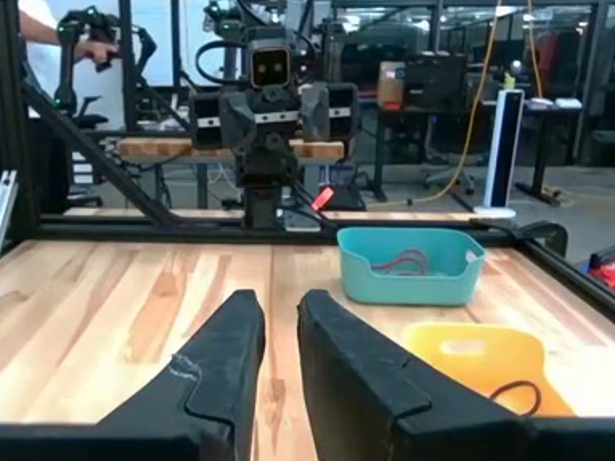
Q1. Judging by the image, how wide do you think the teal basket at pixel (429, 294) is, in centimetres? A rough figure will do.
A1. About 14 centimetres

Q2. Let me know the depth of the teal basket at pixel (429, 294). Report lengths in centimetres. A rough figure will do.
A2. About 56 centimetres

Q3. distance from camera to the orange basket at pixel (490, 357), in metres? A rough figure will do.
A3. About 0.40 metres

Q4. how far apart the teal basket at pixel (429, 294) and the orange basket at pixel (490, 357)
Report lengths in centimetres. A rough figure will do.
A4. About 16 centimetres

